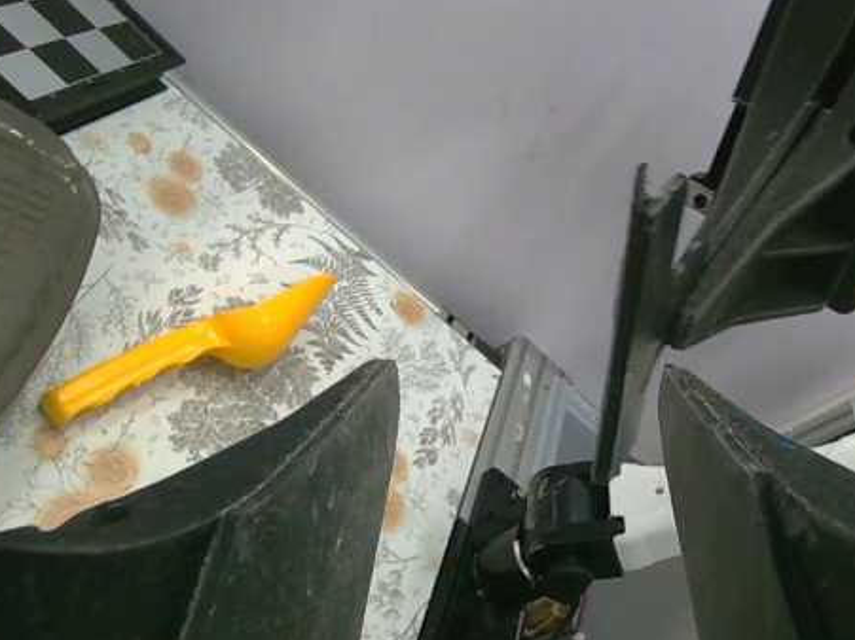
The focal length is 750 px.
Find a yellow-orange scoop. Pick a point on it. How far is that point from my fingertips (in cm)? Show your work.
Where the fingertips would meet: pixel (528, 381), depth ≈ 14.9 cm
Yellow-orange scoop: pixel (249, 336), depth ≈ 52.7 cm
Ahead = object depth - fingertip depth = 52.7 - 14.9 = 37.8 cm
Right of the fingertips ≈ -20.1 cm
Down from the fingertips ≈ 1.4 cm
Straight-line distance = sqrt(ahead^2 + right^2 + down^2) = sqrt(37.8^2 + (-20.1)^2 + 1.4^2) = 42.8 cm
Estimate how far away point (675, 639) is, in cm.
76.2
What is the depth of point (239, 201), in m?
0.654
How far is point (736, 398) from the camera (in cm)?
85.2
